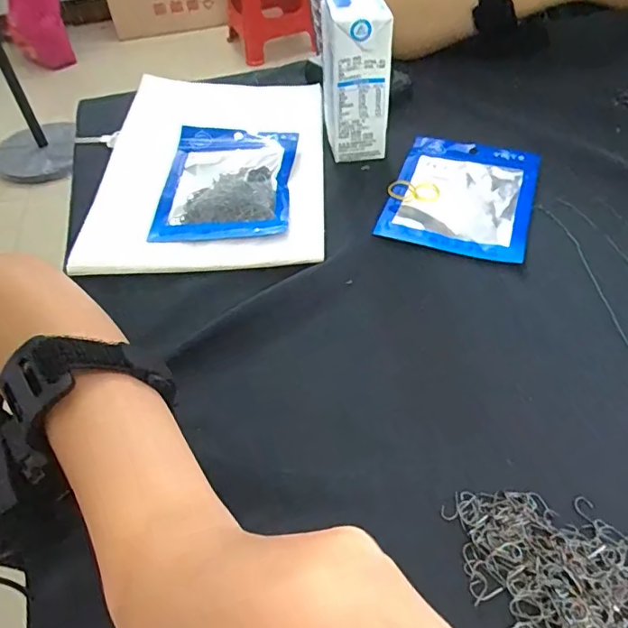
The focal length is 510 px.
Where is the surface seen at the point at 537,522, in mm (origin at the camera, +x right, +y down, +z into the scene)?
(98, 91, 224)

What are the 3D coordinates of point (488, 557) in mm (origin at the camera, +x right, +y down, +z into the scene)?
(74, 103, 216)

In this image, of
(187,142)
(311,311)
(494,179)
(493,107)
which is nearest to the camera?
(311,311)

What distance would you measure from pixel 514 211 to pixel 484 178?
0.043 metres

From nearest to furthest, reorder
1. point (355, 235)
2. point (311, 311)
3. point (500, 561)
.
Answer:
point (500, 561)
point (311, 311)
point (355, 235)

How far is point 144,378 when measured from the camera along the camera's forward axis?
235 millimetres

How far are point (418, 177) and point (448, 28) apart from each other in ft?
0.611

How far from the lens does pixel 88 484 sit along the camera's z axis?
7.95 inches

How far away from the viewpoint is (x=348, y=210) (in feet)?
1.209

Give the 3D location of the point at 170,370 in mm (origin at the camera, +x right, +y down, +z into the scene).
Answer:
(-80, 32, 288)

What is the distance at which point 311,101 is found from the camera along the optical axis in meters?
0.555

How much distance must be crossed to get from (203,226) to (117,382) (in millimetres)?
164

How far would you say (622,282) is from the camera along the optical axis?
1.032 feet

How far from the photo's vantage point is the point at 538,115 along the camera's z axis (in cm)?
48.3

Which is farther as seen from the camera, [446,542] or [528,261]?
[528,261]

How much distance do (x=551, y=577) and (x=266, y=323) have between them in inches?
7.36

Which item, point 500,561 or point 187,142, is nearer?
point 500,561

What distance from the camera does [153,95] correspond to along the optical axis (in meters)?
0.514

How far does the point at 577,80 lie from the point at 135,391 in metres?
0.484

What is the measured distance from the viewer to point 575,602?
0.202m

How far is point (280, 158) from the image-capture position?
15.91 inches

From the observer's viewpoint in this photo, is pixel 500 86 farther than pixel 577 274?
Yes

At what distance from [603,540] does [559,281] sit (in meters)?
0.152
